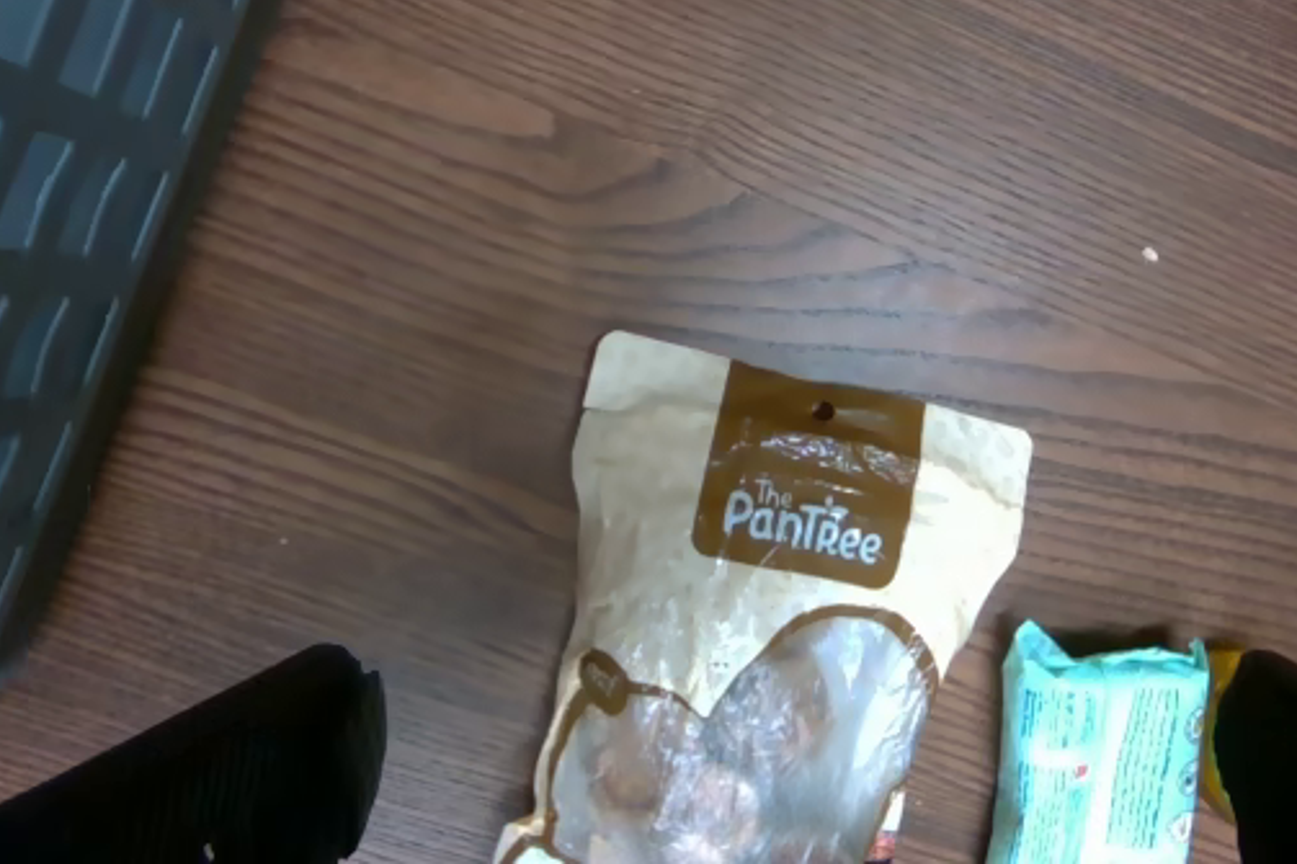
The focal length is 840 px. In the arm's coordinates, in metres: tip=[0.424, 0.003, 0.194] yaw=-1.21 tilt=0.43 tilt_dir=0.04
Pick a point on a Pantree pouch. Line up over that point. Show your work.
Pantree pouch: at (803, 506)
Going straight down, the gripper lands at: (692, 481)
Offset right in the picture: about 0.035 m
Offset up in the picture: about -0.009 m
Picture right, in the arm's axes = (cos(yaw), sin(yaw)) = (cos(-1.21), sin(-1.21)) = (0.353, -0.936)
Picture up, in the arm's axes = (-sin(yaw), cos(yaw)) = (0.936, 0.353)
Move = offset right * picture right + offset up * picture up = 0.035 * (0.353, -0.936) + (-0.009) * (0.936, 0.353) = (0.004, -0.036) m
Target = tip + move = (0.424, 0.003) + (0.004, -0.036) = (0.428, -0.033) m
Length of the move = sqrt(0.004^2 + (-0.036)^2) = 0.036 m
Lined up before the move (within 0.02 m)? 0.036 >= 0.02, so no
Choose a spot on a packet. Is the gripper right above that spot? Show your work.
Packet: at (1107, 713)
Going straight down, the gripper lands at: (692, 481)
Offset right in the picture: about 0.144 m
Offset up in the picture: about -0.082 m
Picture right, in the arm's axes = (cos(yaw), sin(yaw)) = (cos(-1.21), sin(-1.21)) = (0.353, -0.936)
Picture up, in the arm's axes = (-sin(yaw), cos(yaw)) = (0.936, 0.353)
Move = offset right * picture right + offset up * picture up = 0.144 * (0.353, -0.936) + (-0.082) * (0.936, 0.353) = (-0.026, -0.164) m
Target = tip + move = (0.424, 0.003) + (-0.026, -0.164) = (0.398, -0.161) m
Length of the move = sqrt((-0.026)^2 + (-0.164)^2) = 0.166 m
Lined up (within 0.02 m)? 0.166 >= 0.02, so no
